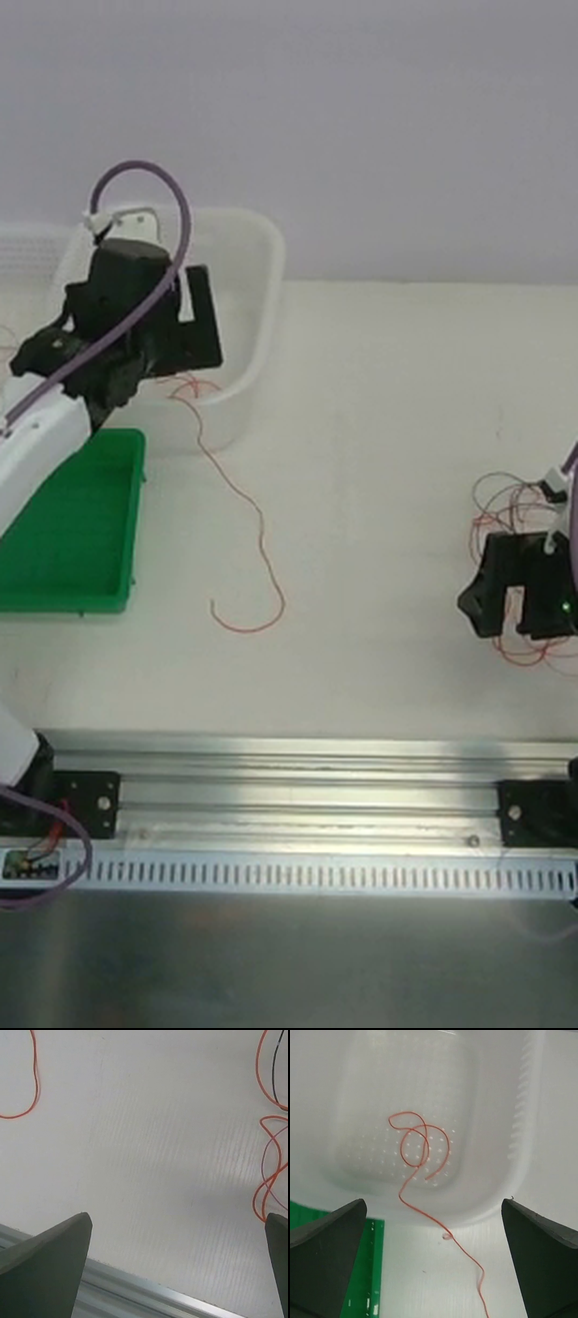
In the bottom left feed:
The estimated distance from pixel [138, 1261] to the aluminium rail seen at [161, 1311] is 2.3 inches.
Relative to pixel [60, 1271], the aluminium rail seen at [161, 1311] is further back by 8.0 inches.
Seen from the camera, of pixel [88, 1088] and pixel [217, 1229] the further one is pixel [88, 1088].
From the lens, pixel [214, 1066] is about 11.3 inches away.
